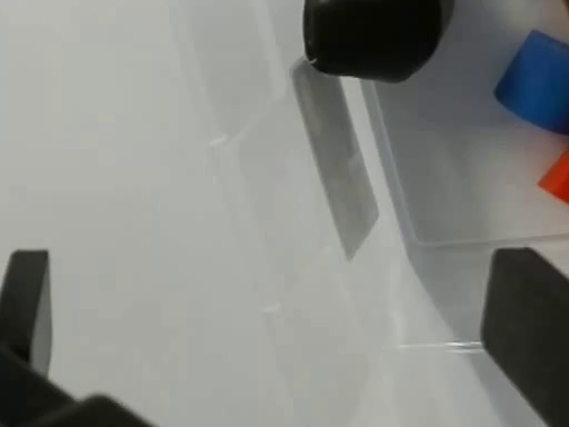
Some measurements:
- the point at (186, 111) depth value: 41.3 centimeters
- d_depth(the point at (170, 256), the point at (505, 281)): 29.6 centimeters
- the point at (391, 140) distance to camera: 39.0 centimeters
